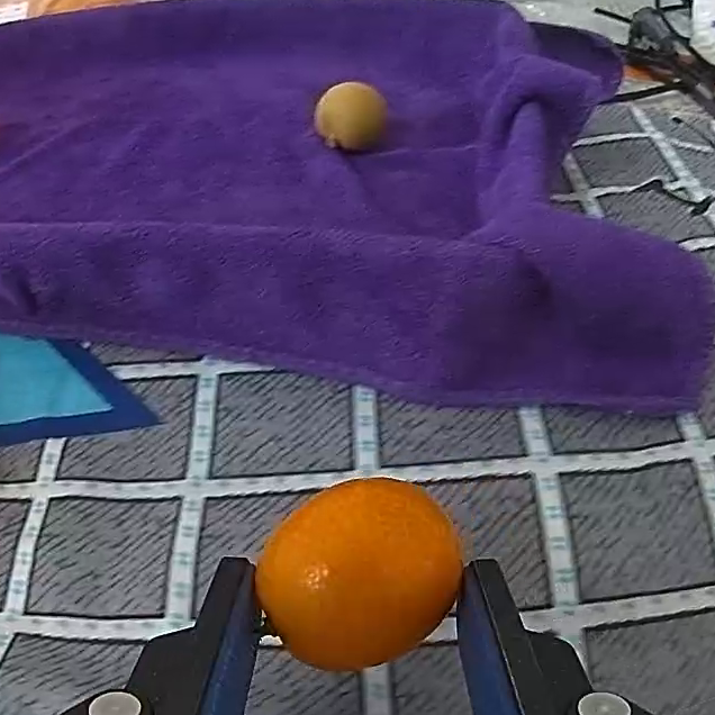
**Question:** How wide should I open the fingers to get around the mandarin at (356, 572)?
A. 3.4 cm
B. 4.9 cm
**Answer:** A

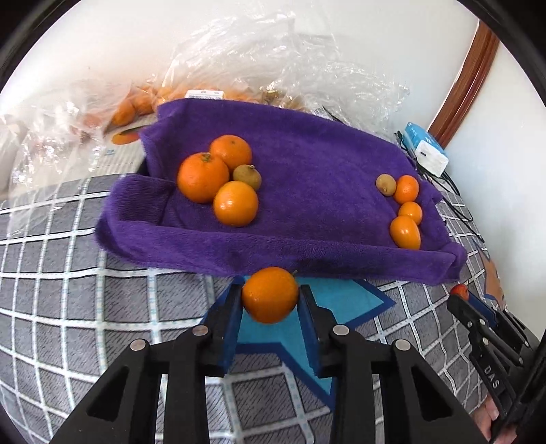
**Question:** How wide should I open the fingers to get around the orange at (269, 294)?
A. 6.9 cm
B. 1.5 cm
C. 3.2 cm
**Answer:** C

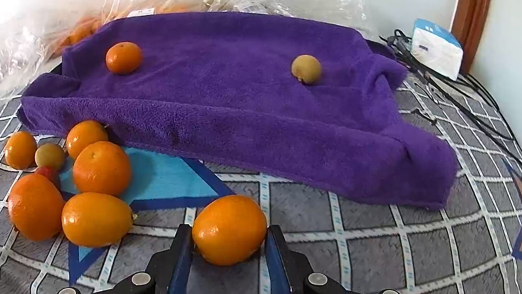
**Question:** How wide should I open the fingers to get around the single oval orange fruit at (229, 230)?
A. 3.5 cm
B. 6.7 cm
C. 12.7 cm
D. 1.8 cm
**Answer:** A

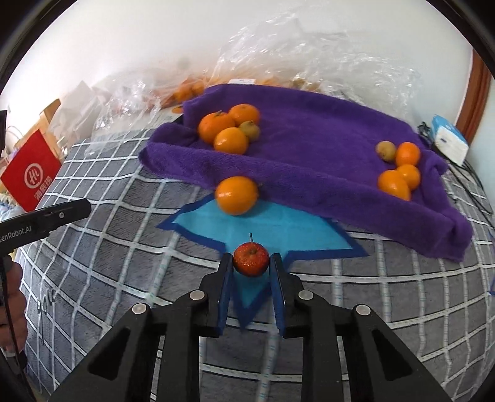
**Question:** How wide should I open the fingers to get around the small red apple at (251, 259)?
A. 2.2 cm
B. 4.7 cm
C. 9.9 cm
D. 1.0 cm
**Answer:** A

